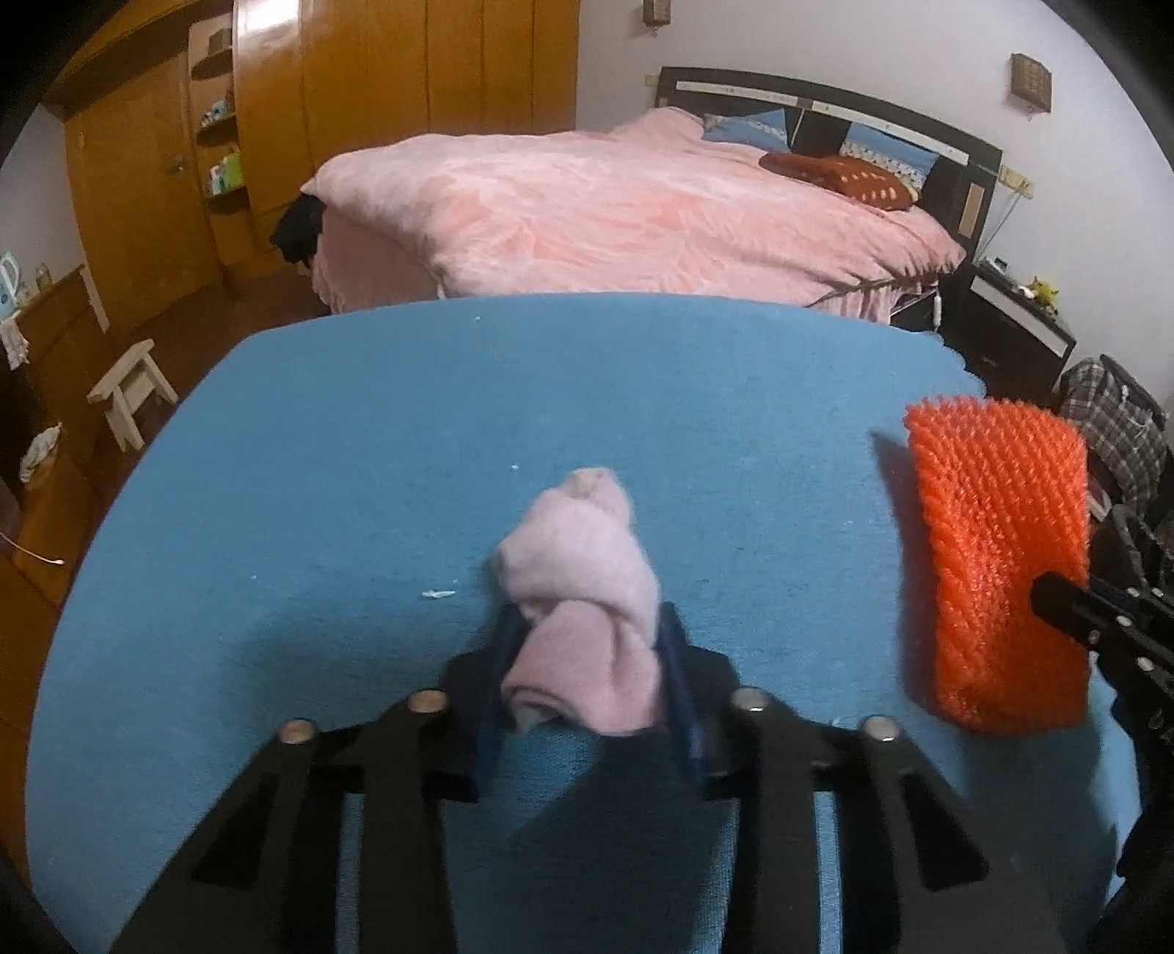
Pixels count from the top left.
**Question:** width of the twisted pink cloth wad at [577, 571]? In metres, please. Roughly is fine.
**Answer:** About 0.03 m.

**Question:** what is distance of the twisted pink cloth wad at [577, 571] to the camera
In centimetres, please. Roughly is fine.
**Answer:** About 10 cm.

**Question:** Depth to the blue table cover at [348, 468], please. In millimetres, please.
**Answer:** About 173 mm.

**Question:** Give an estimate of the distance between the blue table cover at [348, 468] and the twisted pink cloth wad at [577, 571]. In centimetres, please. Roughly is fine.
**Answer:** About 13 cm.

